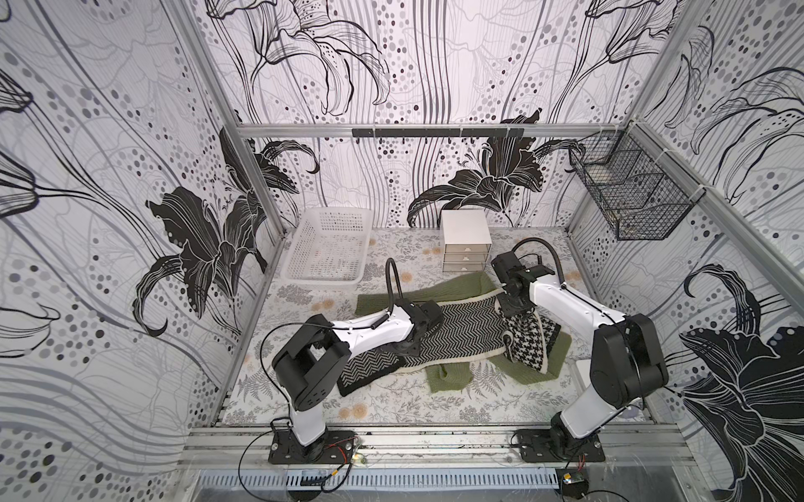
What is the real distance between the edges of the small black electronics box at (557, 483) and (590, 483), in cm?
8.2
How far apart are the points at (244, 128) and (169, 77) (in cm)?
24.3
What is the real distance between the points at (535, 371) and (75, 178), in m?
1.04
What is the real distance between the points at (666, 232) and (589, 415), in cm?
51.1
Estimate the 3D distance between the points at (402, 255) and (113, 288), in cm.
78.4
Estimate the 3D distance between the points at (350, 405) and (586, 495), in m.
0.59
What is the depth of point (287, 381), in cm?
47.9
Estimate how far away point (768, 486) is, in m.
0.58
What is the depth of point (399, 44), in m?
0.78
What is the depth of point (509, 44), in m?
0.78
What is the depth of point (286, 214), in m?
1.22
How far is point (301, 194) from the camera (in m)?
1.14
